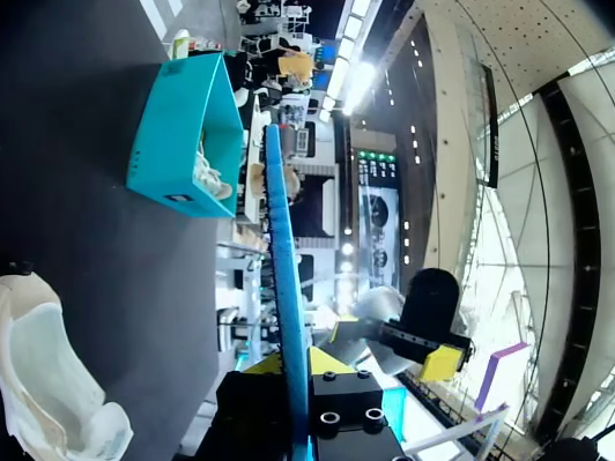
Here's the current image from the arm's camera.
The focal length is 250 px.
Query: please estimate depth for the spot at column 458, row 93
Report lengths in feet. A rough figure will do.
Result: 15 ft
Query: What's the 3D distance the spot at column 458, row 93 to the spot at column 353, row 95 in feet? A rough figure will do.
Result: 10 ft
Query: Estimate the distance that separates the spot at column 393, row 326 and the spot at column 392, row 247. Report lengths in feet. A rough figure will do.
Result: 22 ft
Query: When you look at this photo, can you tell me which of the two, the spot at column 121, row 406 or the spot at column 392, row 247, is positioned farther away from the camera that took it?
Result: The spot at column 392, row 247
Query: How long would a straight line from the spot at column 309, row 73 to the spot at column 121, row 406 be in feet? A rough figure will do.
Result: 18 ft
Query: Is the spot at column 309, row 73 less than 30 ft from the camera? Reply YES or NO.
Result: YES
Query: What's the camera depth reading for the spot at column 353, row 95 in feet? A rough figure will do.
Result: 21 ft
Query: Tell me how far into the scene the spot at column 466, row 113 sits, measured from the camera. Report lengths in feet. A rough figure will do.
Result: 15 ft
